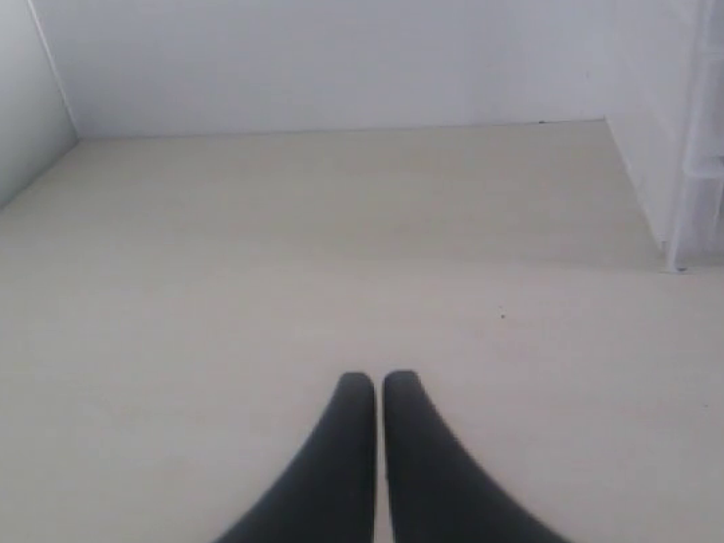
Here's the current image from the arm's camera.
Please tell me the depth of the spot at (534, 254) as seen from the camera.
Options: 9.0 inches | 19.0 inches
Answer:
19.0 inches
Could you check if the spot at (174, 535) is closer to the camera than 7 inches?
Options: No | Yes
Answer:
No
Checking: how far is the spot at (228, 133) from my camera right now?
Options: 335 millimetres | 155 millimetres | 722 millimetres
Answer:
722 millimetres
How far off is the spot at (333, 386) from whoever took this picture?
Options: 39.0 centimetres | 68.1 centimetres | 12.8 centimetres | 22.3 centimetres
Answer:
39.0 centimetres
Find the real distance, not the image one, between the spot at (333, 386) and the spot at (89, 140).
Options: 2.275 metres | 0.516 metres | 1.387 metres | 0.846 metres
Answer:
0.516 metres
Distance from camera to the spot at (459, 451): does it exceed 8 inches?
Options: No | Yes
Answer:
No
